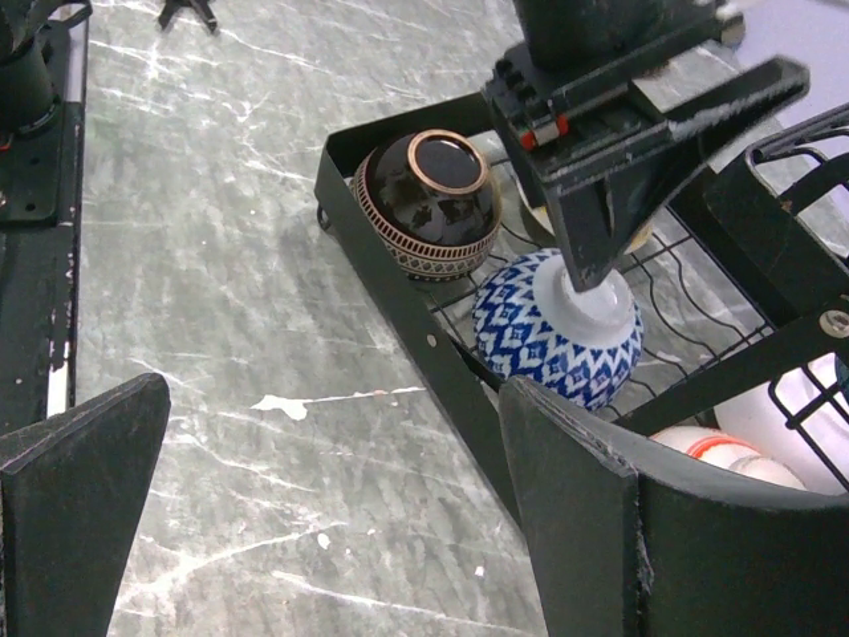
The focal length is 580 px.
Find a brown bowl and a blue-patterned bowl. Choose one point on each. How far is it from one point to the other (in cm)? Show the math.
Brown bowl: at (425, 189), depth ~ 35.8 cm
Blue-patterned bowl: at (557, 335), depth ~ 34.5 cm
Gap across the image ~ 11.9 cm
Depth gap = 35.8 - 34.5 = 1.3 cm
Total distance = sqrt(gap across the image**2 + depth gap**2) = sqrt(11.9**2 + 1.3**2) = 12.0 cm
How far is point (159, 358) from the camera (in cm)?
36.0
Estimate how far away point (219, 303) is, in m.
0.387
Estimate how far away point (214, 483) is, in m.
0.332
